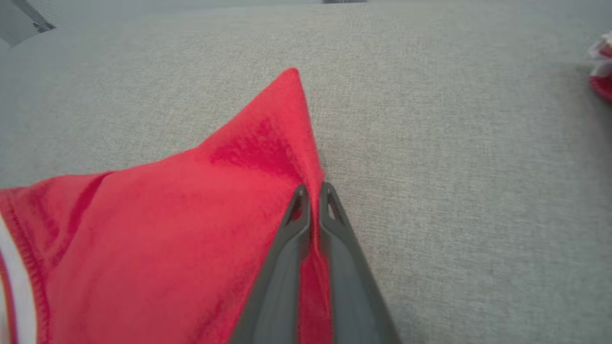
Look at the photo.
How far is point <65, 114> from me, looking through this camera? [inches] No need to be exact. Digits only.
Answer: 9
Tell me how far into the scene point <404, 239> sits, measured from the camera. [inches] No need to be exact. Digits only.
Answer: 5
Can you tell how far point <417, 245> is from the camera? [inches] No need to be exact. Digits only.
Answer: 5
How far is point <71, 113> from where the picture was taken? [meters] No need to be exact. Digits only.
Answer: 0.23
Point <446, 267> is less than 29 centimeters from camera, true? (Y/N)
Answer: Y
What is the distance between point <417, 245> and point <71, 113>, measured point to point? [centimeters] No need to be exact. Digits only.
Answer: 33
